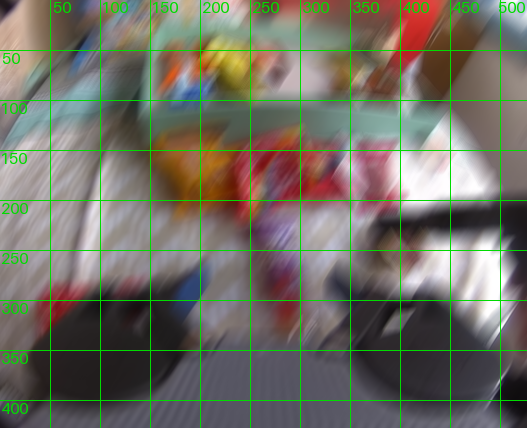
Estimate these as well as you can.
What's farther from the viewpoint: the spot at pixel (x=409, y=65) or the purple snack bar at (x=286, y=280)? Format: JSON {"estimate": "spot at pixel (x=409, y=65)"}
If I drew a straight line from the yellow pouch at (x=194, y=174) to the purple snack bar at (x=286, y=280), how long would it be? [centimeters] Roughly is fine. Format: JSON {"estimate_cm": 10}
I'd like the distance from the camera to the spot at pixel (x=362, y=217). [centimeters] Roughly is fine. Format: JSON {"estimate_cm": 22}
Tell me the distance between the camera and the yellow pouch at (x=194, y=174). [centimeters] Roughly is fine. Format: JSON {"estimate_cm": 17}
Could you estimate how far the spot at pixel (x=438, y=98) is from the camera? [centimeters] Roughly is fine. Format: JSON {"estimate_cm": 102}
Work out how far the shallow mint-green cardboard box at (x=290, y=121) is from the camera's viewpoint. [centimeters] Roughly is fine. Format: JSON {"estimate_cm": 21}
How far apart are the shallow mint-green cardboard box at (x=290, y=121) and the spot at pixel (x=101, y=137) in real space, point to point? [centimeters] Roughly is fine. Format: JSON {"estimate_cm": 19}
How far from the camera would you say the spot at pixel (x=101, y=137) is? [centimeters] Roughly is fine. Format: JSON {"estimate_cm": 21}
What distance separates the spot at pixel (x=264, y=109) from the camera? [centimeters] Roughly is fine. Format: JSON {"estimate_cm": 19}
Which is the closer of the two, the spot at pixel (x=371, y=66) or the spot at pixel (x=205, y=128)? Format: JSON {"estimate": "spot at pixel (x=205, y=128)"}
